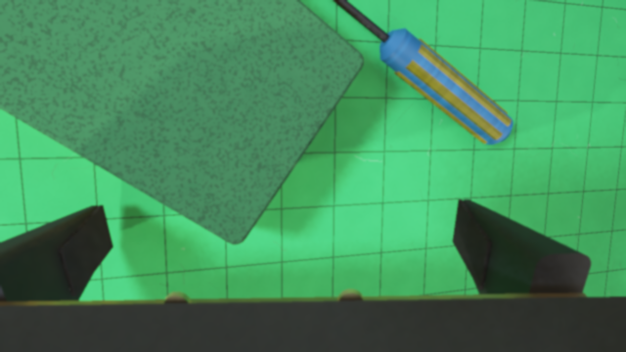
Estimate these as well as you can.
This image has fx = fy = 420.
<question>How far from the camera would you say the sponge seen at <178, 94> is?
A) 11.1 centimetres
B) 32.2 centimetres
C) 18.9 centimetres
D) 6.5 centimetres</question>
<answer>A</answer>
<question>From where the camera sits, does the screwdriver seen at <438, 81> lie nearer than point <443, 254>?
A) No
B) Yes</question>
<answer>B</answer>
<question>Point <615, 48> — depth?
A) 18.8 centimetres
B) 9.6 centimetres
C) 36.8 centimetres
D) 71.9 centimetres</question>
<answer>A</answer>
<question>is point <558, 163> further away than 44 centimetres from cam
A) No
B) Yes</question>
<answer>A</answer>
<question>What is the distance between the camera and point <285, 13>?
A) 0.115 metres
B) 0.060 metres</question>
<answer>A</answer>
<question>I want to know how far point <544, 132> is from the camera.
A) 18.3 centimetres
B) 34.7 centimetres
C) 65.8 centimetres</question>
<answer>A</answer>
